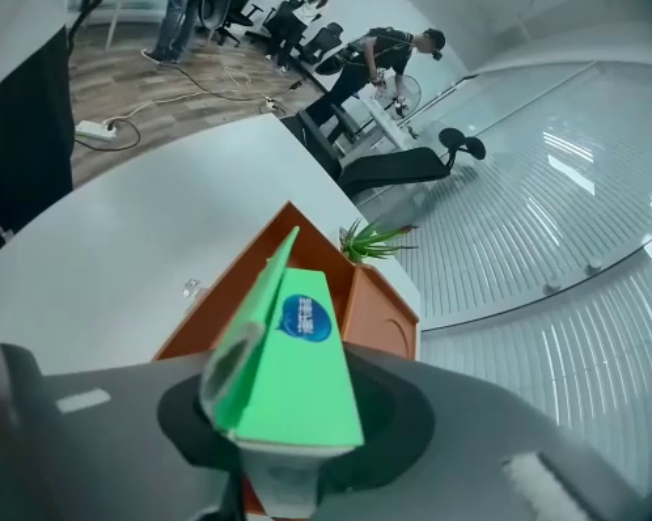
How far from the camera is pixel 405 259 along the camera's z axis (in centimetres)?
73.9

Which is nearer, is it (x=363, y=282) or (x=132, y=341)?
(x=132, y=341)

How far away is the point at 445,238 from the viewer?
64.9 centimetres

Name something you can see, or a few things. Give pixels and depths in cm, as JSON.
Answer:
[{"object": "orange box", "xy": [382, 308], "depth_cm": 23.9}]

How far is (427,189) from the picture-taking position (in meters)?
0.963

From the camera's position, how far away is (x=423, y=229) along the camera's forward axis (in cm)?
77.8

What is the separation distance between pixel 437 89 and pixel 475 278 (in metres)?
3.535

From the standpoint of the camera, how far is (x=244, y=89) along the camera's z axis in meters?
1.530

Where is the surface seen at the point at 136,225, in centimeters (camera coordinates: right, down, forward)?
(-16.8, -2.8, 12.8)

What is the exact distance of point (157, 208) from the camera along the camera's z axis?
145 millimetres

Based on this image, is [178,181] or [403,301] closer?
[178,181]

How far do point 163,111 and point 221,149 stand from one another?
1472mm

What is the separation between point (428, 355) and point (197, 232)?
1.707 ft

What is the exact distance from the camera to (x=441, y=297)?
1.687ft

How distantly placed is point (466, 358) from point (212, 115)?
1975mm

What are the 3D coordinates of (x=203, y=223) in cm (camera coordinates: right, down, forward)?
(-12.6, -3.7, 17.8)

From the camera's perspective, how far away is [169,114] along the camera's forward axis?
90.6 centimetres

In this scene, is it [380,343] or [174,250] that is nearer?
[174,250]
